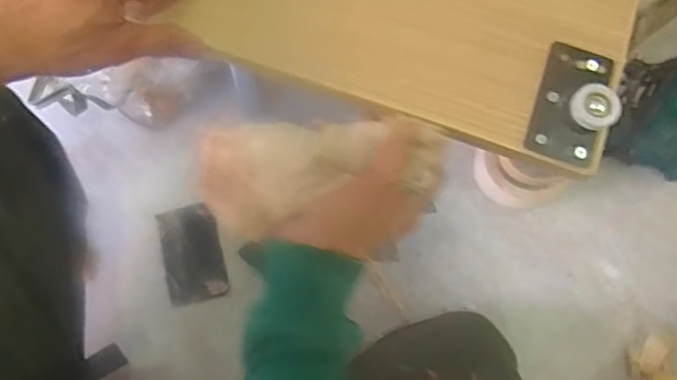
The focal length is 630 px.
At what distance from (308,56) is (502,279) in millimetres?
442

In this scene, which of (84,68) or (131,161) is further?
(131,161)

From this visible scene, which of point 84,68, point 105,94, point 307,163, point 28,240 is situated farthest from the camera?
point 105,94

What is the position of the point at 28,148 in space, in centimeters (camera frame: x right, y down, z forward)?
(-27.9, -3.7, 54.8)

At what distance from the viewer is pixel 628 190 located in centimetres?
80.6

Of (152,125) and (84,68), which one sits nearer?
(84,68)

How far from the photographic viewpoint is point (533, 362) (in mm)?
747

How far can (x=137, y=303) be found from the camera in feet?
2.429

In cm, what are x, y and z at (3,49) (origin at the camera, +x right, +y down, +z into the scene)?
(-19.0, -7.9, 34.3)

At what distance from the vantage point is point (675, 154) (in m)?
0.758

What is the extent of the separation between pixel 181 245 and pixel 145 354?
0.433ft

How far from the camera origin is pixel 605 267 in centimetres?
78.9

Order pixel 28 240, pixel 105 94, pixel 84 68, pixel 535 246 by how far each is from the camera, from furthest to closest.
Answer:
pixel 535 246, pixel 105 94, pixel 28 240, pixel 84 68

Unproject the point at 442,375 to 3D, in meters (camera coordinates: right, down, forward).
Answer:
(0.097, 0.173, 0.597)

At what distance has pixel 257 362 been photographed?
39.8 centimetres

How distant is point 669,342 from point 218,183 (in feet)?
1.831

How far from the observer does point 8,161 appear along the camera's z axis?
0.535 metres

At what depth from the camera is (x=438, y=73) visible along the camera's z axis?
441mm

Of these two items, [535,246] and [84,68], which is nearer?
[84,68]

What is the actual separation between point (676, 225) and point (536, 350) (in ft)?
0.778

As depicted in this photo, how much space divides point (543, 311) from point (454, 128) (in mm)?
416

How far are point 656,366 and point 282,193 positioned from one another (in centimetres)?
51.5

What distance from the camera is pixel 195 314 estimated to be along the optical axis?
0.735 metres
